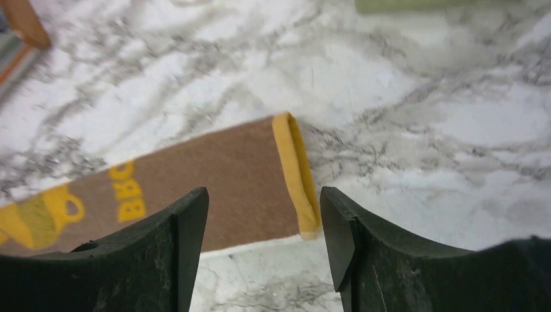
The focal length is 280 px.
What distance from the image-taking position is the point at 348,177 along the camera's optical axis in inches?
10.29

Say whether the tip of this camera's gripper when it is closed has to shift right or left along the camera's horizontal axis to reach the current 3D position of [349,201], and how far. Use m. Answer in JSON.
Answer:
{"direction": "right", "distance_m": 0.038}

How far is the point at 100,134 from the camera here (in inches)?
14.15

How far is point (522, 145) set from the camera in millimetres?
222

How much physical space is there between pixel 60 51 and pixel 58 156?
150 mm

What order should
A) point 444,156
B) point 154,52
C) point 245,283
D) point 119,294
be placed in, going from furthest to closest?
1. point 154,52
2. point 245,283
3. point 444,156
4. point 119,294

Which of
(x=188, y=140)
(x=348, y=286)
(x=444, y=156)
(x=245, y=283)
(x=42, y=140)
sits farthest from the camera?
(x=42, y=140)

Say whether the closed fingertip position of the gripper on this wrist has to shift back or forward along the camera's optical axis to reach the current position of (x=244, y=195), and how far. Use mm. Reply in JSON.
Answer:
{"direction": "forward", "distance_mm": 128}

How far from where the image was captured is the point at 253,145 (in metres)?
0.273

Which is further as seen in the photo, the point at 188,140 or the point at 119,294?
the point at 188,140

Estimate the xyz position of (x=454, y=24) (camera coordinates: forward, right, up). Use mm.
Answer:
(244, 155, 117)

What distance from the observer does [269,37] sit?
0.975 ft

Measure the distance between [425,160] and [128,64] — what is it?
14.07 inches

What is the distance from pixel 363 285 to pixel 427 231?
18.9 cm

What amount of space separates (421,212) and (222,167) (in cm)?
19.0

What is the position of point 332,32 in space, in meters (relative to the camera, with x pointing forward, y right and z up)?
(0.277, 0.054, 0.124)

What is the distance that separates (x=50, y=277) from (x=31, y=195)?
46.1 centimetres

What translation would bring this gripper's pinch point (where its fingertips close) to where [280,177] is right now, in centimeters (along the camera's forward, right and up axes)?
(11.3, 0.9, 0.0)

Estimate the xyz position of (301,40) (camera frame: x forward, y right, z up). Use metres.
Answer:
(0.286, 0.025, 0.119)

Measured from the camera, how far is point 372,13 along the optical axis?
0.266 metres

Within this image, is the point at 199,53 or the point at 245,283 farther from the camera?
the point at 199,53

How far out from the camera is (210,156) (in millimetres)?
296

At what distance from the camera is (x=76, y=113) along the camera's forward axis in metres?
0.375

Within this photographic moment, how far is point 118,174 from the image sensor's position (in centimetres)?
33.1

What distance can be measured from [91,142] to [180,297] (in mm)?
339

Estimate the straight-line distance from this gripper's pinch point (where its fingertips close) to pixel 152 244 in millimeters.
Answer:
75

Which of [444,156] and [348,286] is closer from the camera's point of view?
[348,286]
